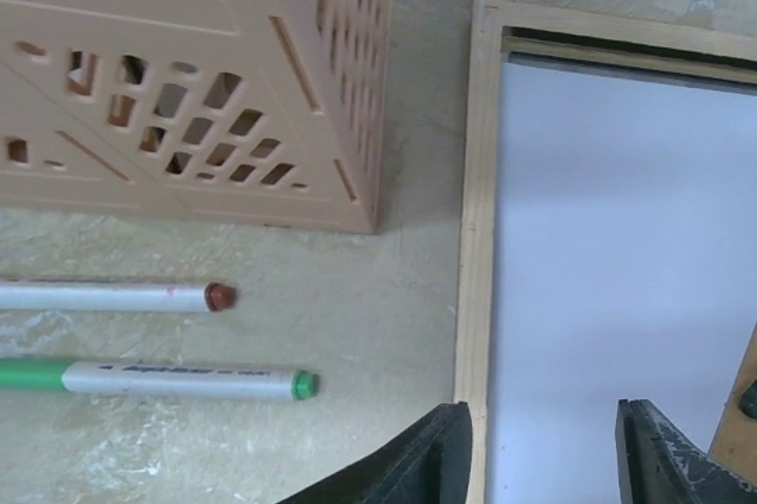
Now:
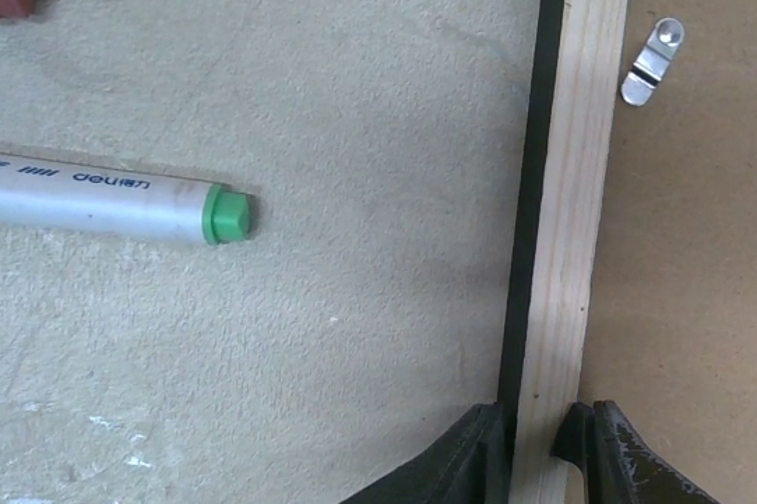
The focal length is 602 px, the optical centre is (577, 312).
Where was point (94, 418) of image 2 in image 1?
[236, 494]
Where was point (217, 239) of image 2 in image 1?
[298, 397]
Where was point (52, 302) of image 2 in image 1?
[223, 435]
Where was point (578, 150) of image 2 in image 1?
[475, 333]
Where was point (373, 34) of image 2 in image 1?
[375, 290]
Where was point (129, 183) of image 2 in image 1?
[260, 373]
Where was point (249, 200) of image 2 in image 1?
[314, 376]
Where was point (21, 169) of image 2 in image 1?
[218, 372]
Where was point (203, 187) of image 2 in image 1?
[293, 372]
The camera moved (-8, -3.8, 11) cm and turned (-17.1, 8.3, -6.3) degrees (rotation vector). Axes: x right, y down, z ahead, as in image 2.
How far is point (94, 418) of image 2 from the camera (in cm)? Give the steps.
Match in image 1: (236, 494)
Lens distortion: too large to triangulate
Depth by eye ≈ 12.9 cm
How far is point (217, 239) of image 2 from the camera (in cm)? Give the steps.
Match in image 1: (298, 397)
Lens distortion: small
Without the rotation = (298, 397) rotated by (17.1, -8.3, 6.3) degrees = (181, 176)
Parallax in y = 176 - 239 = -63 px
Pixels from centre = 176 - 312 = -136 px
Depth = (focal length · move down - pixels from centre · move ahead) / parallax = (602 · (-3.8) - (-136) · 11) / (-63) = (-2287.6 - (-1496)) / (-63) = -791.6 / (-63) = 12.6 cm
